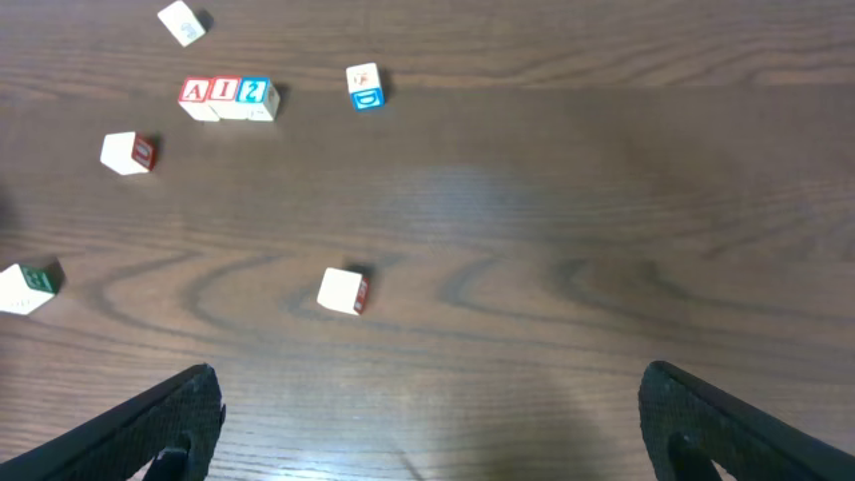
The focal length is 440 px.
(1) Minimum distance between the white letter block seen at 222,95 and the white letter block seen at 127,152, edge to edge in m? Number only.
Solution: 0.07
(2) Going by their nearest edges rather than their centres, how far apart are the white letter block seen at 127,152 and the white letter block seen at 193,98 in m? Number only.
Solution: 0.05
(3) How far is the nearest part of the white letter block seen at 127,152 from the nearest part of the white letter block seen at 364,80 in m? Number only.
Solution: 0.21
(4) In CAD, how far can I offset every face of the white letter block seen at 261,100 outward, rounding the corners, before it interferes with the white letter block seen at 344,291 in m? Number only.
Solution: 0.18
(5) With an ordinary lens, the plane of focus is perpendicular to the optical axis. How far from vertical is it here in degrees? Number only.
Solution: 71
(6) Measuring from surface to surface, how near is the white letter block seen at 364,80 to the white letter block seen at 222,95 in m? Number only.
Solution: 0.11
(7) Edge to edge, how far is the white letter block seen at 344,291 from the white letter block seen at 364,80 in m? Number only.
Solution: 0.17
